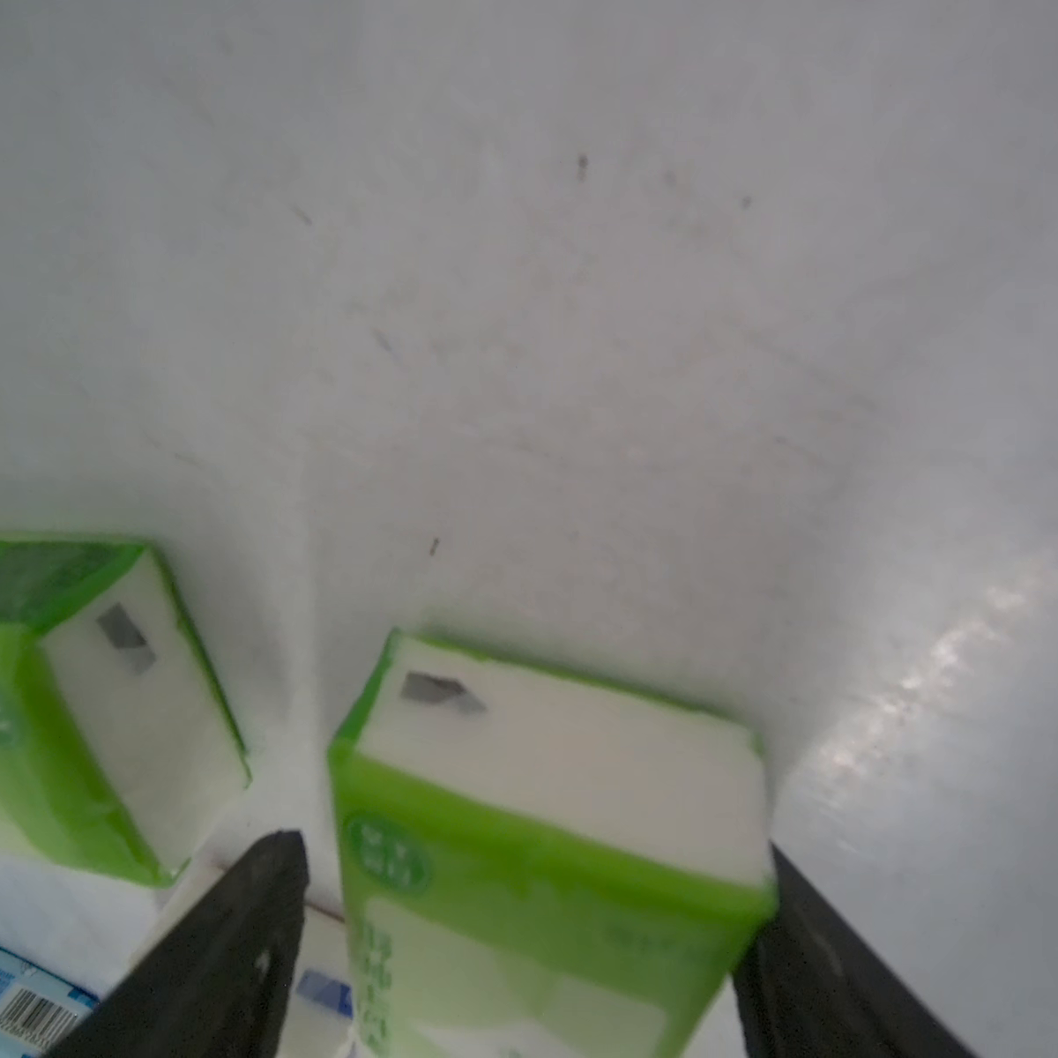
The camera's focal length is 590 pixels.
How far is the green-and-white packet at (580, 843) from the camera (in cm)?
7.0
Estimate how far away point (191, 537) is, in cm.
9.6
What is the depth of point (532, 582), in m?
0.081
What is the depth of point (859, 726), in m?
0.078
